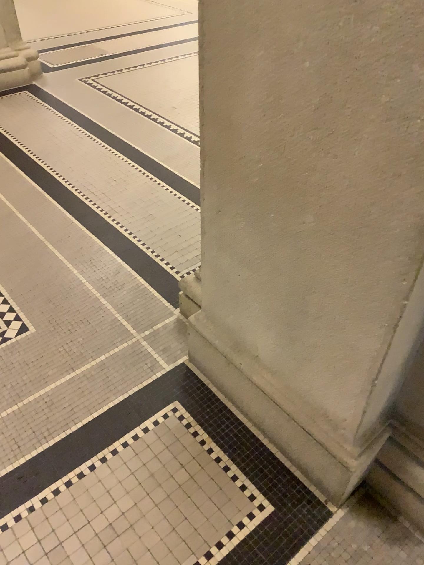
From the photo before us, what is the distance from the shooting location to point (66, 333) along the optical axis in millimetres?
1873

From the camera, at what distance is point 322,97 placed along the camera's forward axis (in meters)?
0.85

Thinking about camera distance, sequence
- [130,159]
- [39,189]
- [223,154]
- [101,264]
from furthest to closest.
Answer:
1. [130,159]
2. [39,189]
3. [101,264]
4. [223,154]

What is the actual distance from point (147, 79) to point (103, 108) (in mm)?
716

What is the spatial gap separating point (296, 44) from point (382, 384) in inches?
30.6

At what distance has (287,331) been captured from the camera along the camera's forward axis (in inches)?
49.2

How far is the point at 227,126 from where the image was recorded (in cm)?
108

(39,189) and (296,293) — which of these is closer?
(296,293)

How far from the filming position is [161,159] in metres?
3.03

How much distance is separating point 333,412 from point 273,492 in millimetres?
358

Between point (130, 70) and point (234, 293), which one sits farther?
point (130, 70)

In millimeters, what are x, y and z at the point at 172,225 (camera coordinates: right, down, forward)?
(-204, -270, 2461)

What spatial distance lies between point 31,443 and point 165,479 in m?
0.45

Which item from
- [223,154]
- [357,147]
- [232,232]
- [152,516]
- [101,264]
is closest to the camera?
[357,147]

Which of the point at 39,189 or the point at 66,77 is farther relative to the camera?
the point at 66,77

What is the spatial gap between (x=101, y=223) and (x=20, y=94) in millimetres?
2156

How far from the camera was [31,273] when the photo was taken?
2160 mm

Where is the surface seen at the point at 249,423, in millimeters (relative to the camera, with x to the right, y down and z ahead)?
(127, 487, 1551)

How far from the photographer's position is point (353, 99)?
803mm

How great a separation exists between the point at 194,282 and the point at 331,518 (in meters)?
0.92

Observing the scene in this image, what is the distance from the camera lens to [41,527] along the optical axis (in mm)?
1312

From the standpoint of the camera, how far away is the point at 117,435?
1537 mm

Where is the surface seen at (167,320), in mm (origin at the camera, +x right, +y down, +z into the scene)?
(-178, 180, 1935)
